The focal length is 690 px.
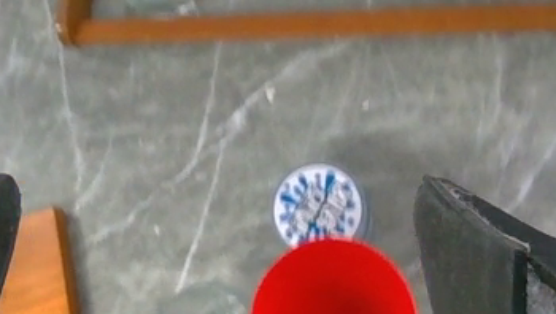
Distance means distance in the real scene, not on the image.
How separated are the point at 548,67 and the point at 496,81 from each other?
0.129 feet

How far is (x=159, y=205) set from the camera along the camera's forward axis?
55.3 centimetres

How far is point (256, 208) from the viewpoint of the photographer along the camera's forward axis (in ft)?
1.765

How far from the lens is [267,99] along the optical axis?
0.556m

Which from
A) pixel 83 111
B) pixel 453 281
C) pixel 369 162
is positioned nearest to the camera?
pixel 453 281

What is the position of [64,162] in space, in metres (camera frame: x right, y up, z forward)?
(-0.181, -0.004, 0.577)

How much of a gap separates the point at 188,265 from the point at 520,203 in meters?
0.249

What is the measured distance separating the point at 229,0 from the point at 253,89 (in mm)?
83

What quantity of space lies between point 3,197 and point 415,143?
16.43 inches

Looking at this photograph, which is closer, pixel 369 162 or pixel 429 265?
pixel 429 265

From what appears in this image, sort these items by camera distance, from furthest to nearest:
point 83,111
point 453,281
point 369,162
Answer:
point 83,111
point 369,162
point 453,281

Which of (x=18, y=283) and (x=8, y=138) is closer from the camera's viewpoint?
(x=18, y=283)

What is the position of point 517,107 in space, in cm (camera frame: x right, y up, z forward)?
(17.7, 3.8, 51.9)

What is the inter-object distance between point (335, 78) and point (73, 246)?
251 millimetres

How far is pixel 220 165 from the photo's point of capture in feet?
1.808

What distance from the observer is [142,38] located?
574 millimetres

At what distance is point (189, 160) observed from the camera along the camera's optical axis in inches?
21.91

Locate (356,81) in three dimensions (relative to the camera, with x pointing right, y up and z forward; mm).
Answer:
(61, 60, 546)

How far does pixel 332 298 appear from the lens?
37.9 cm

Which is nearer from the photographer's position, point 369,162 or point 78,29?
point 369,162

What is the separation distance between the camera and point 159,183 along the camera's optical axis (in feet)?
1.827

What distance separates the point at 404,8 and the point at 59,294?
34.4 centimetres

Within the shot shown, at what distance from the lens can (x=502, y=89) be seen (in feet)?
1.719
